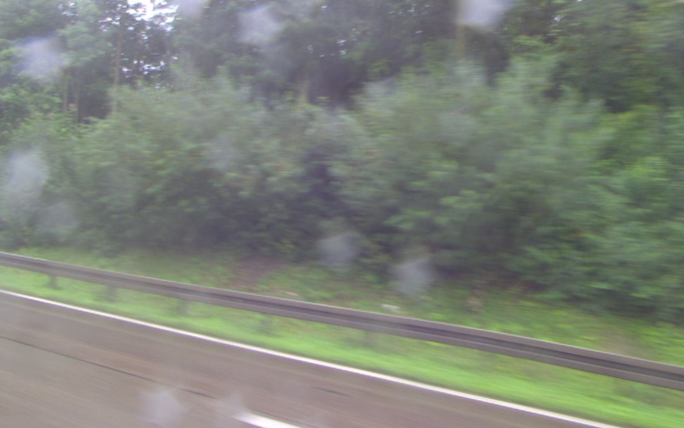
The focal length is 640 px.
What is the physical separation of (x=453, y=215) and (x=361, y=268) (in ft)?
12.2

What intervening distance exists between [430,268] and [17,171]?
50.9ft

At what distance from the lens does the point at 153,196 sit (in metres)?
15.9

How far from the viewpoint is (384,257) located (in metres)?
14.7

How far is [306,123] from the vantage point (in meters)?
17.3

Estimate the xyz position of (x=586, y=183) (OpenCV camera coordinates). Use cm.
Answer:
(463, -55, 1253)

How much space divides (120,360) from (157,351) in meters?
0.97

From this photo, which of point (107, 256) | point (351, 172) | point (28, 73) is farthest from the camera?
point (28, 73)

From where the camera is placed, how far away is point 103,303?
13.0m

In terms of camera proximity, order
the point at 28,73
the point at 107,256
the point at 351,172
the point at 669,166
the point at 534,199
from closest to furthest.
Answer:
the point at 534,199, the point at 351,172, the point at 669,166, the point at 107,256, the point at 28,73

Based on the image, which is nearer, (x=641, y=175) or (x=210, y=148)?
(x=641, y=175)

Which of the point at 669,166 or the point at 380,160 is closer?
the point at 380,160

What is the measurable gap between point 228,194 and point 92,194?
5571mm

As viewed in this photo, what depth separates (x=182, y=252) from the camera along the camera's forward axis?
62.7 ft

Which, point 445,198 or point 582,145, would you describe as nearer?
point 582,145

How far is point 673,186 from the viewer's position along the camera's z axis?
1462cm

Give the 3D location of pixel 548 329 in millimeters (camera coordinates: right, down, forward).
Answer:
(4158, 2248, 13037)

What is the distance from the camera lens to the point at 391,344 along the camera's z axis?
10875 mm

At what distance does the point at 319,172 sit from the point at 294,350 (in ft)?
26.5

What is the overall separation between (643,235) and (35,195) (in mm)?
18444

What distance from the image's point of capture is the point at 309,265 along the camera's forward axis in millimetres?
16986

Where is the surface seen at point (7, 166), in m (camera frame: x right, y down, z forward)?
(-14.15, -1.91, 26.75)

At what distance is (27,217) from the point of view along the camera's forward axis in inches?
864
